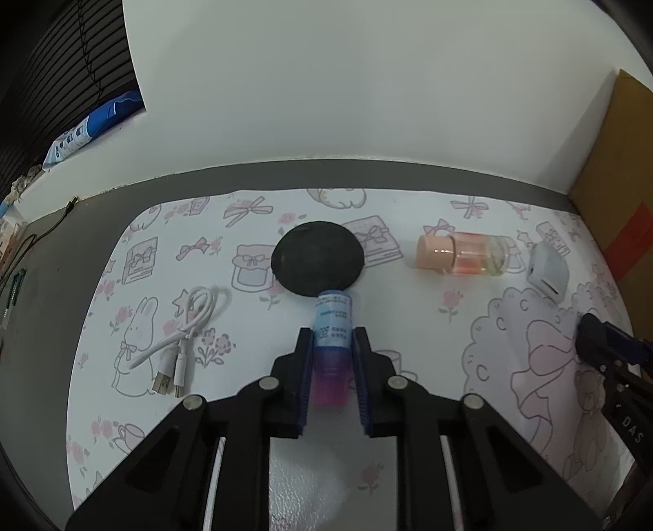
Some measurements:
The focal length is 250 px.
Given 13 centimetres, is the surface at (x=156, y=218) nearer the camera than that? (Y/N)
N.
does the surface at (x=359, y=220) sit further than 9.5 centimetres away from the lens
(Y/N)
Y.
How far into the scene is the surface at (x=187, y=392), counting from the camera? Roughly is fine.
11 centimetres.
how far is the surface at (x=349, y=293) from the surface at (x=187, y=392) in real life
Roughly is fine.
11 centimetres.
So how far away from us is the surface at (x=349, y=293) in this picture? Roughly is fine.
14 centimetres.
